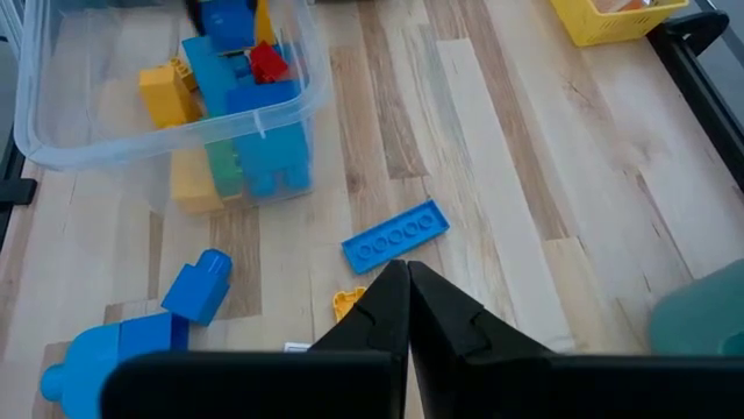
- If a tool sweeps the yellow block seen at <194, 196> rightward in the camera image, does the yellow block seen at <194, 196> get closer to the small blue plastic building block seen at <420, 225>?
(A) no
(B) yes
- (B) yes
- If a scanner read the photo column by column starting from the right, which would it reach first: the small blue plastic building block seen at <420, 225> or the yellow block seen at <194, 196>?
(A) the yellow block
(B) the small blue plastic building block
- (B) the small blue plastic building block
